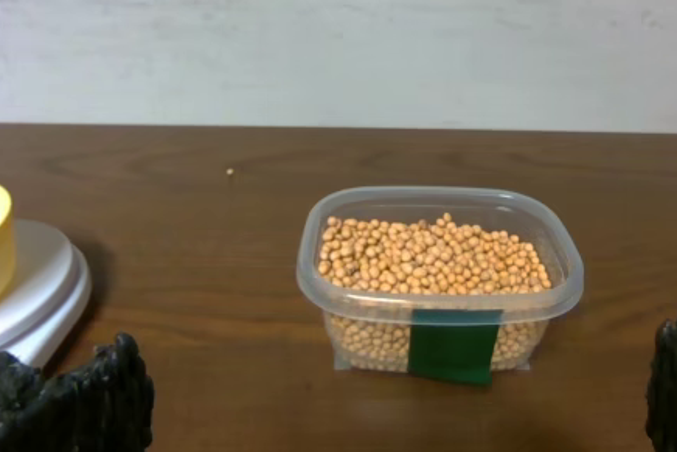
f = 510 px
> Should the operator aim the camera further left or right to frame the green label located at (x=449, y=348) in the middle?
Right
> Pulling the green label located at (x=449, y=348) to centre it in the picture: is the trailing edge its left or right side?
Right
